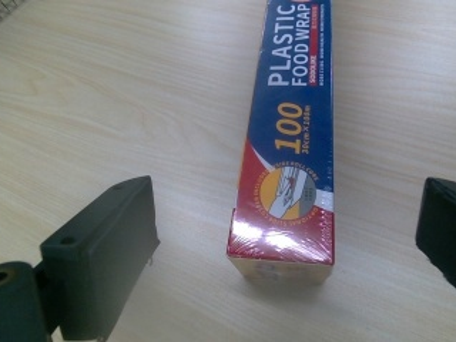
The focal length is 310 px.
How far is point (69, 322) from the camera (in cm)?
6.6
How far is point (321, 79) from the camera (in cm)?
19.7
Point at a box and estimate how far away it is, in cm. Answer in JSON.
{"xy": [280, 248], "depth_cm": 14.8}
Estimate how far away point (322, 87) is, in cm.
19.4
